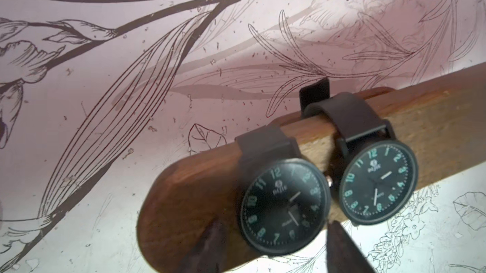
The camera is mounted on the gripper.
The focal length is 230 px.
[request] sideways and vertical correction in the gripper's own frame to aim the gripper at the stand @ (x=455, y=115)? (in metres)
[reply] Move the gripper 0.093m to the right and 0.029m up.
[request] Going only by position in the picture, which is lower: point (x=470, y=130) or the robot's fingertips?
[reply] In the picture, the robot's fingertips appear lower than point (x=470, y=130).
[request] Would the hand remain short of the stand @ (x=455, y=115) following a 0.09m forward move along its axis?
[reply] No
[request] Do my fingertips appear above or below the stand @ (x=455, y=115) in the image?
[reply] The fingertips appear below the stand @ (x=455, y=115) in the image.
